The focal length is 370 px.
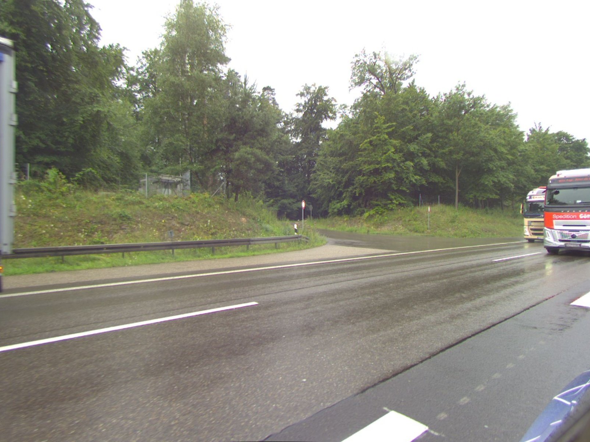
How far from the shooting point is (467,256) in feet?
50.7

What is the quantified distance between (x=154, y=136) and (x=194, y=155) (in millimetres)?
2591

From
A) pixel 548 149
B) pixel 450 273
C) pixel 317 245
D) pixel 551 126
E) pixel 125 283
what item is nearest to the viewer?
pixel 125 283

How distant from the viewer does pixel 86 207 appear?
1483 cm

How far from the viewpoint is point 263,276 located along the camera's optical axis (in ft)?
31.0

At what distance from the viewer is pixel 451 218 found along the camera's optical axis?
1431 inches

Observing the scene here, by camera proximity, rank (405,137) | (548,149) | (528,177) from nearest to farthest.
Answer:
1. (405,137)
2. (528,177)
3. (548,149)

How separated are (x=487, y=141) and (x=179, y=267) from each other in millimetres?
37360

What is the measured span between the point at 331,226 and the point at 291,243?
20.4 metres

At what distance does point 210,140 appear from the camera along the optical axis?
2218 cm

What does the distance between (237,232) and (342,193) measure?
2766 centimetres

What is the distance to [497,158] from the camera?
43131mm

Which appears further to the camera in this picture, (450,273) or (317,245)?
(317,245)

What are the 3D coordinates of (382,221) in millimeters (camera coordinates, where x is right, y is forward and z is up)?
(8791, 37457, -34)

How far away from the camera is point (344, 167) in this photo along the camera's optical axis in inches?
1735

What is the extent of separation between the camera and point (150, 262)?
13.3 m

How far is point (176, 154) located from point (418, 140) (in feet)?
91.3

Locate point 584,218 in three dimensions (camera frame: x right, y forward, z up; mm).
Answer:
(12458, 16644, 115)

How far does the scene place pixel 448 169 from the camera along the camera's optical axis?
1873 inches

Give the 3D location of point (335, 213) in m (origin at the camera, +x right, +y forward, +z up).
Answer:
(4.86, 45.41, 0.96)

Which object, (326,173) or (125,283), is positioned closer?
(125,283)

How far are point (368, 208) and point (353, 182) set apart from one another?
8527 mm
